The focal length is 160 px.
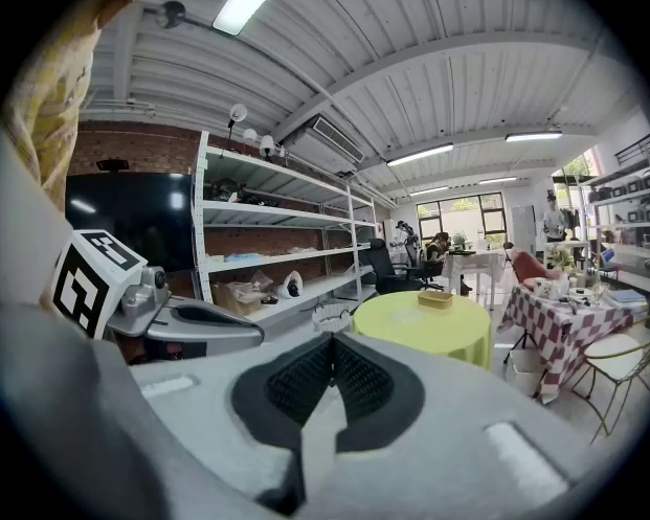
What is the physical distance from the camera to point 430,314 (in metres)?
0.598

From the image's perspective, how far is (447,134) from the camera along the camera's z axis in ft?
6.486

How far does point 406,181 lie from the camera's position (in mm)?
4302

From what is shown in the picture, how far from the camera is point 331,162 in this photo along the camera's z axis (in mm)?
2553

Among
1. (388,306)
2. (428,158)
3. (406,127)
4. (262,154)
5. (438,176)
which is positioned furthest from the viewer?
(438,176)

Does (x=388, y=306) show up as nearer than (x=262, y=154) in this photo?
Yes

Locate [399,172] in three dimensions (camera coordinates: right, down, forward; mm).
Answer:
(2041, -2421, 3755)

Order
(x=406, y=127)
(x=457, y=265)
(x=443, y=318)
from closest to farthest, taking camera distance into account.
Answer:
(x=443, y=318), (x=457, y=265), (x=406, y=127)

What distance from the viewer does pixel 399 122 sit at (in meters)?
1.914

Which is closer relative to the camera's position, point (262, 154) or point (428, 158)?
point (262, 154)

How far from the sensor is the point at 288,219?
1751 millimetres

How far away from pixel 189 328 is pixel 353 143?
9.673ft

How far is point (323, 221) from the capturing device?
2026 mm

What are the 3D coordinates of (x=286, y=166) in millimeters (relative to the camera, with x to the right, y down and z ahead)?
(-436, -1032, 1578)

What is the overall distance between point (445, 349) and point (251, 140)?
1.954m

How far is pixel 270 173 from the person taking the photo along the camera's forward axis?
4.651 ft

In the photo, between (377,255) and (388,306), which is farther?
(377,255)

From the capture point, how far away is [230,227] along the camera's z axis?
63.54 inches

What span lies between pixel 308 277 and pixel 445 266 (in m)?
2.260

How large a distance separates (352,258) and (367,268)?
0.676 meters

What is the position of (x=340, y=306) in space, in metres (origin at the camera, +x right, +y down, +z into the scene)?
(0.180, 0.533, 1.783)

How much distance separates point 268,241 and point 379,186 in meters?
4.386

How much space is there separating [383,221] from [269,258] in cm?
528.2
